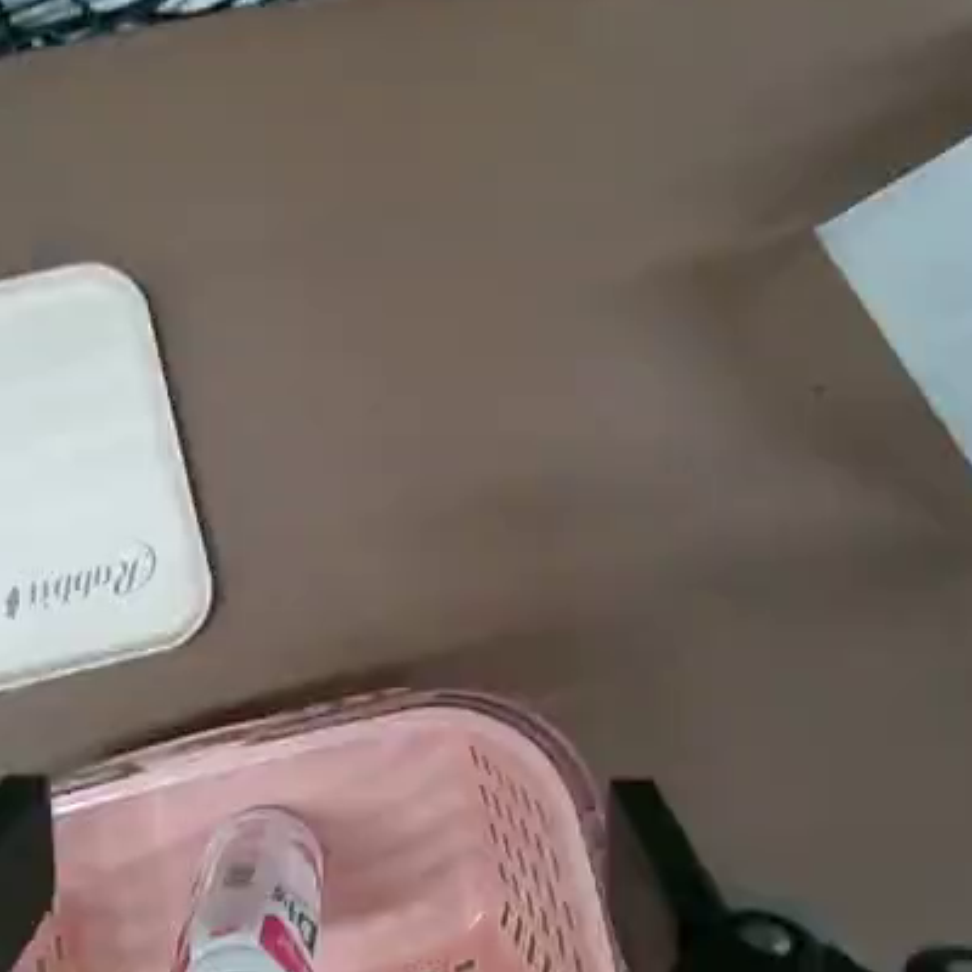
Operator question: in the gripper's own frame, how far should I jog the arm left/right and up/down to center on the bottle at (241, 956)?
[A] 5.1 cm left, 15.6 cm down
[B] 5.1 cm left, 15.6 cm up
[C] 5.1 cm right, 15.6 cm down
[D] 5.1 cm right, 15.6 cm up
A
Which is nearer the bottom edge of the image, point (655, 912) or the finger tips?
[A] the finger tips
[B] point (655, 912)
B
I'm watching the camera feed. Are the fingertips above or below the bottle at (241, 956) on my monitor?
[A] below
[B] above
B
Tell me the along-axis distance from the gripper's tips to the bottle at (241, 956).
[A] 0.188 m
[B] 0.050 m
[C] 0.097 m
A
